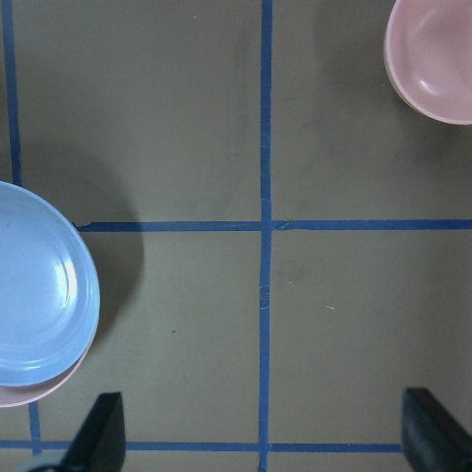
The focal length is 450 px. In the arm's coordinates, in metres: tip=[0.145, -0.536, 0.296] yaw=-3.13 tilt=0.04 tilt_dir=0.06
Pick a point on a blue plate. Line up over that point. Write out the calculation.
Blue plate: at (4, 287)
Going straight down, the gripper lands at: (250, 265)
Offset right in the picture ~ -0.246 m
Offset up in the picture ~ -0.017 m
Picture right, in the arm's axes = (cos(yaw), sin(yaw)) = (cos(-3.13), sin(-3.13)) = (-1.000, -0.012)
Picture up, in the arm's axes = (-sin(yaw), cos(yaw)) = (0.012, -1.000)
Move = offset right * picture right + offset up * picture up = -0.246 * (-1.000, -0.012) + (-0.017) * (0.012, -1.000) = (0.246, 0.020) m
Target = tip + move = (0.145, -0.536) + (0.246, 0.020) = (0.391, -0.516) m
Distance to move = sqrt(0.246**2 + 0.020**2) = 0.247 m
Lined up to begin with (within 0.02 m)? 0.247 >= 0.02, so no
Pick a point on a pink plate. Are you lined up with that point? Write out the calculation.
Pink plate: at (461, 59)
Going straight down, the gripper lands at: (250, 265)
Offset right in the picture ~ 0.196 m
Offset up in the picture ~ 0.192 m
Picture right, in the arm's axes = (cos(yaw), sin(yaw)) = (cos(-3.13), sin(-3.13)) = (-1.000, -0.012)
Picture up, in the arm's axes = (-sin(yaw), cos(yaw)) = (0.012, -1.000)
Move = offset right * picture right + offset up * picture up = 0.196 * (-1.000, -0.012) + 0.192 * (0.012, -1.000) = (-0.194, -0.194) m
Target = tip + move = (0.145, -0.536) + (-0.194, -0.194) = (-0.049, -0.730) m
Distance to move = sqrt((-0.194)**2 + (-0.194)**2) = 0.274 m
Lined up (within 0.02 m)? 0.274 >= 0.02, so no
